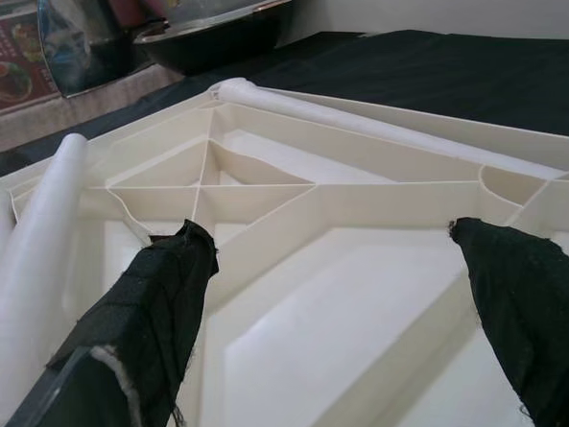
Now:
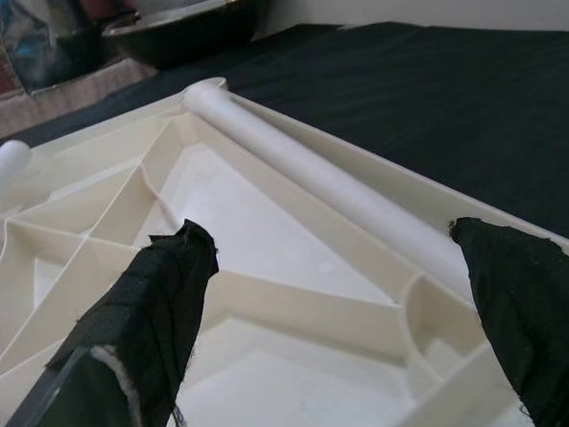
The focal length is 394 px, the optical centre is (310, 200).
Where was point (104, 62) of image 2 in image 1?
[133, 68]
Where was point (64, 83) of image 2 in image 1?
[96, 87]
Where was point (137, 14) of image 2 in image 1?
[167, 22]
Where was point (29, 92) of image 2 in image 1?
[64, 96]
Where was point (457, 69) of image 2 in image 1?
[476, 76]
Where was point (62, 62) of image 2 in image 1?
[95, 68]
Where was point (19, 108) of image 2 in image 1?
[55, 111]
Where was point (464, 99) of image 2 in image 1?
[483, 104]
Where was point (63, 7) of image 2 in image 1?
[98, 16]
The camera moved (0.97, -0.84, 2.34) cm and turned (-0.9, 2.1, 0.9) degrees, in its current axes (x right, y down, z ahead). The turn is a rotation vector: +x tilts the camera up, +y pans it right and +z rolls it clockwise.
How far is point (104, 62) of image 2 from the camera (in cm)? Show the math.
In image 1: (133, 68)
Lens distortion: small
Without the rotation = (133, 68) rotated by (0.9, -2.1, -0.9) degrees = (112, 62)
Parallax in x = 112 - 104 = 8 px, too small to triangulate
Depth ≈ 100.5 cm
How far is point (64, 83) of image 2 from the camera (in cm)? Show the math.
In image 1: (96, 87)
Lens distortion: small
Without the rotation = (96, 87) rotated by (0.9, -2.1, -0.9) degrees = (74, 81)
Parallax in x = 74 - 64 = 10 px
Pixels from centre = 74 - 310 = -236 px
Depth = (focal length × move right - pixels from centre × move ahead) / parallax = (394 × 0.97 - (-236) × 2.34) / 10 = (382.18 - (-552.24)) / 10 = 934.42 / 10 = 93.4 cm
